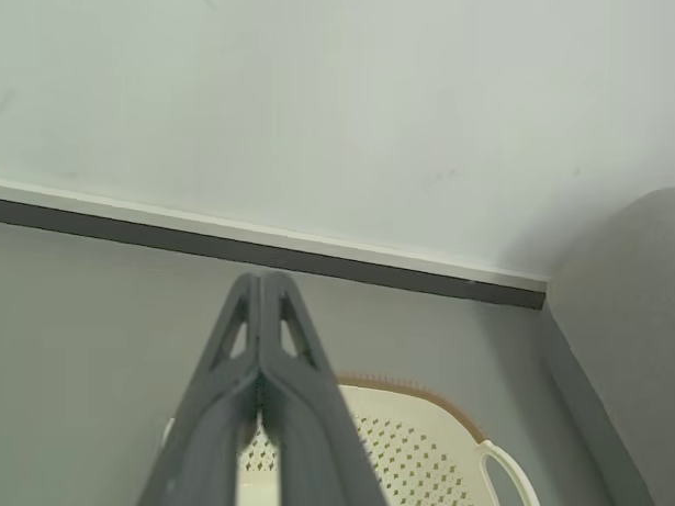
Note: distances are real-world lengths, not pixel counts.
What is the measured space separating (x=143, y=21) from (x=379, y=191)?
37.4 centimetres

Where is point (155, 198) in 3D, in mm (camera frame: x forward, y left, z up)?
(695, 243, 73)

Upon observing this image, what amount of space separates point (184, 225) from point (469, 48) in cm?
42.3

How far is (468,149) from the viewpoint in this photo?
0.739 m

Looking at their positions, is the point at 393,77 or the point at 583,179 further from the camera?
the point at 583,179

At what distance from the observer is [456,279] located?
0.884 metres

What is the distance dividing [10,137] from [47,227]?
0.146 m

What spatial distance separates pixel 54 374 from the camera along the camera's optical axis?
549 mm

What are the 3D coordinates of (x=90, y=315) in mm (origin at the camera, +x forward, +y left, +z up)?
(621, 298, -77)

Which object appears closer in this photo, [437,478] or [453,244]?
[437,478]

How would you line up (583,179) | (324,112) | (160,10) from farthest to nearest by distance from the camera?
(583,179) > (324,112) > (160,10)

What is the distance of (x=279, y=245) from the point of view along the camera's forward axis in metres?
0.789

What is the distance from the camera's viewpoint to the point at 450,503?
0.529 meters

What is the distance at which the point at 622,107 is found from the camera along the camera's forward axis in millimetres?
740

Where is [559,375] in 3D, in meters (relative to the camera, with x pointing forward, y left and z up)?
(0.769, -0.288, -0.162)

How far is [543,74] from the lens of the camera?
0.686 meters

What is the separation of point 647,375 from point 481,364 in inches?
8.71

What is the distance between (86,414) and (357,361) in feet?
1.132

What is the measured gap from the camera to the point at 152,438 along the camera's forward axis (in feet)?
1.783

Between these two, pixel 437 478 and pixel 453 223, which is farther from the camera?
pixel 453 223

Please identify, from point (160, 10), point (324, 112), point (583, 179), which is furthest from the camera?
point (583, 179)

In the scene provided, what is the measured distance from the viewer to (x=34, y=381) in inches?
21.01

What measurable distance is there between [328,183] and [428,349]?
0.275m
